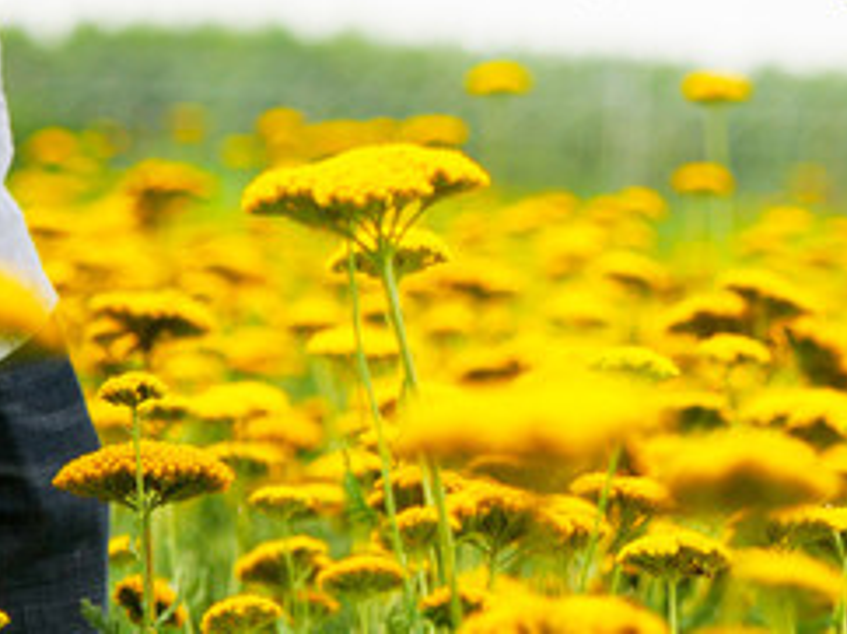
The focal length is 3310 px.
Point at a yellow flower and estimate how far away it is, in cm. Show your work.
Position in the image: (365, 187)
Endpoints: (243, 204), (484, 173)
Size in pixels = sqrt((484 - 243)^2 + (204 - 173)^2) = 243 px
True size ≈ 10.1 cm
Distance = focal length * true size / size in pixels = 3310 * 10.1 / 243 = 137.6 cm
